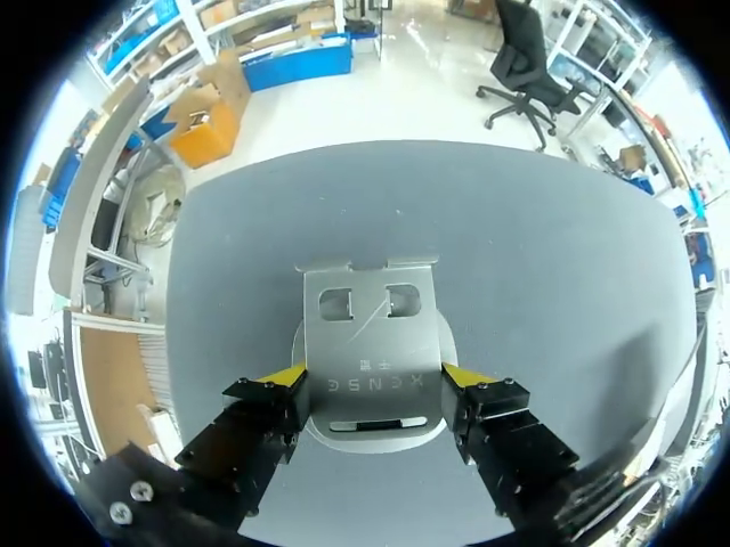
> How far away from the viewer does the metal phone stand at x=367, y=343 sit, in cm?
10.8 cm
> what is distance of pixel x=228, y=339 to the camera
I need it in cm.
18.2 cm
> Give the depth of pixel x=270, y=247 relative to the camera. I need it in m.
0.198 m
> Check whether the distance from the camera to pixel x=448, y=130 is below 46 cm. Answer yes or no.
no
